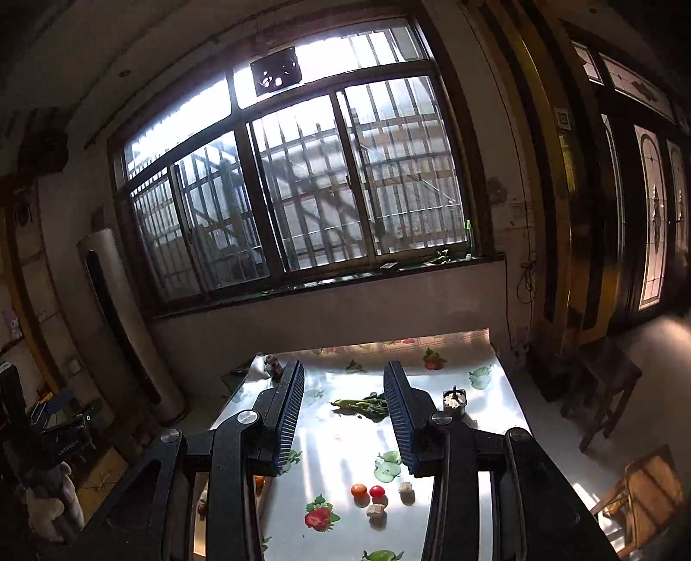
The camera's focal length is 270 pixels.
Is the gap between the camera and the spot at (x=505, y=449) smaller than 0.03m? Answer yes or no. no
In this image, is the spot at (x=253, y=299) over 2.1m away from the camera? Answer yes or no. no
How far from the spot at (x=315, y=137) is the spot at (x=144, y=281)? approx. 1.82m
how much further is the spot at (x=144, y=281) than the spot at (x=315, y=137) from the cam approx. 0.48m
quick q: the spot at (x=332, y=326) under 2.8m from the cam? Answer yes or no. yes
